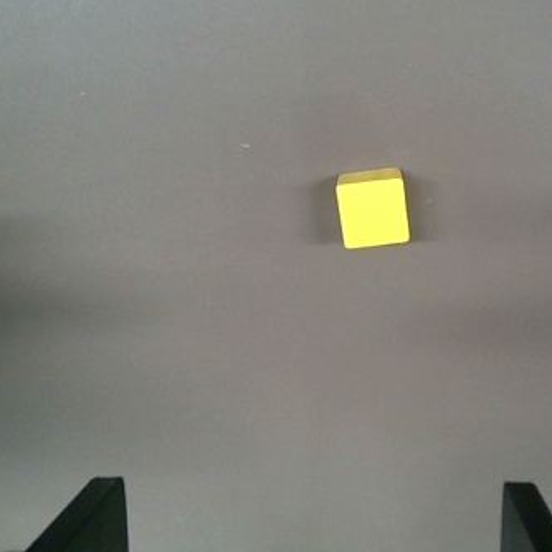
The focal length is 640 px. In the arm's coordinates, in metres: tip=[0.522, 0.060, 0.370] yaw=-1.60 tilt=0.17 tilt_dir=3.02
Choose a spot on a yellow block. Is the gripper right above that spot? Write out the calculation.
Yellow block: at (371, 197)
Going straight down, the gripper lands at: (350, 222)
Offset right in the image ≈ 0.015 m
Offset up in the image ≈ 0.018 m
Image right, in the arm's axes = (cos(yaw), sin(yaw)) = (cos(-1.60), sin(-1.60)) = (-0.029, -1.000)
Image up, in the arm's axes = (-sin(yaw), cos(yaw)) = (1.000, -0.029)
Move = offset right * image right + offset up * image up = 0.015 * (-0.029, -1.000) + 0.018 * (1.000, -0.029) = (0.018, -0.016) m
Goal = tip + move = (0.522, 0.060) + (0.018, -0.016) = (0.540, 0.044) m
Distance to move = sqrt(0.018^2 + (-0.016)^2) = 0.024 m
Lined up (within 0.02 m)? 0.024 >= 0.02, so no
